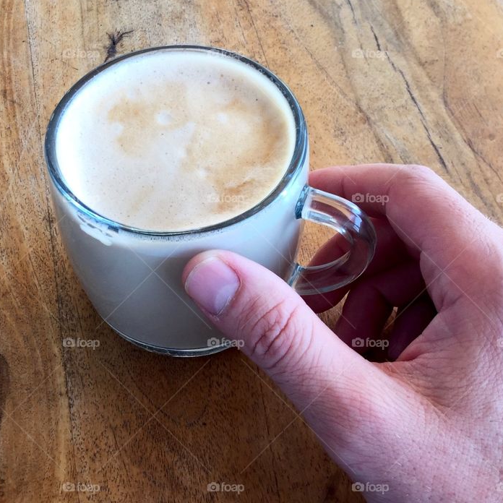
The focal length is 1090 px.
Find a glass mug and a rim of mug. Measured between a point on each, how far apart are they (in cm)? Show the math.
Glass mug: pixel (160, 259), depth ≈ 34.4 cm
Rim of mug: pixel (208, 228), depth ≈ 33.5 cm
Difference in the image plane ≈ 1.8 cm
Depth difference = 34.4 - 33.5 = 0.9 cm
Total distance = sqrt(difference in the image plane^2 + depth difference^2) = sqrt(1.8^2 + 0.9^2) = 2.0 cm
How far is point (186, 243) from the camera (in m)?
0.34
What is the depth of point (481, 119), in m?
0.48
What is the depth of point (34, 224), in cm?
44.3
